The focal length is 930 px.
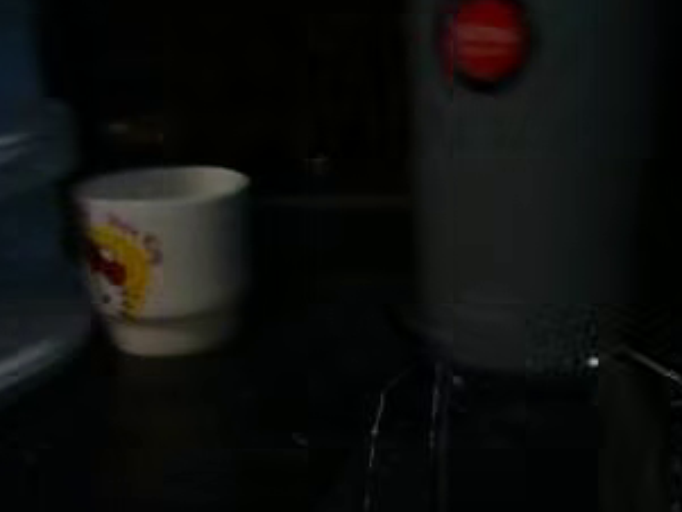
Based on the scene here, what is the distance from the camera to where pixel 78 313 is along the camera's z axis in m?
0.484

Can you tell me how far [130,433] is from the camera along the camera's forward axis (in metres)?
0.402

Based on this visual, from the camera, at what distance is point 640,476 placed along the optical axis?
3.13 inches

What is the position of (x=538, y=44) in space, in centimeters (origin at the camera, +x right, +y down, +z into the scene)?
(8.2, -8.7, 37.3)

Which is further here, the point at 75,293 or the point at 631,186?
the point at 75,293

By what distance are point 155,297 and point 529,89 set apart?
20.5cm

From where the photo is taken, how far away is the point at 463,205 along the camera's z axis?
16.36 inches

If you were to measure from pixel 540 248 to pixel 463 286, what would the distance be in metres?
0.043

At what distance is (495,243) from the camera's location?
41.3 cm

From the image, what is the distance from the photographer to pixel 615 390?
9.1cm

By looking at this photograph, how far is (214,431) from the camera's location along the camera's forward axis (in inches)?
15.73

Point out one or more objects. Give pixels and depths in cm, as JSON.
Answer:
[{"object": "grey canister", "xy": [524, 87], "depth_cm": 38.1}]

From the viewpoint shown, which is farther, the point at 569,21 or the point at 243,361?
the point at 243,361

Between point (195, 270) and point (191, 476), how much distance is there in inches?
4.82

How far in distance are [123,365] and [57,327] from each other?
37mm

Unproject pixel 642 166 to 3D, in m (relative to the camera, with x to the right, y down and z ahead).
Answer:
(0.137, -0.041, 0.405)

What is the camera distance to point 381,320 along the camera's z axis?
50.4 cm
